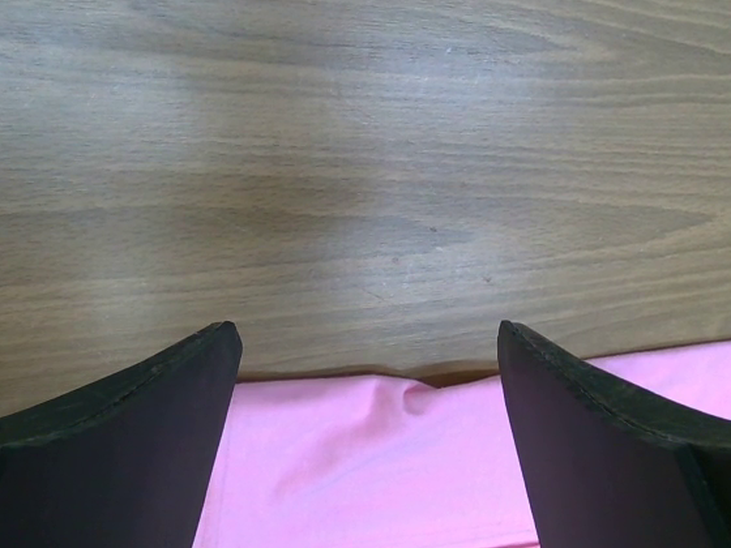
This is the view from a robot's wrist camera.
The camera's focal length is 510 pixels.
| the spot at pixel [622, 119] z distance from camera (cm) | 22 |
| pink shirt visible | Yes |
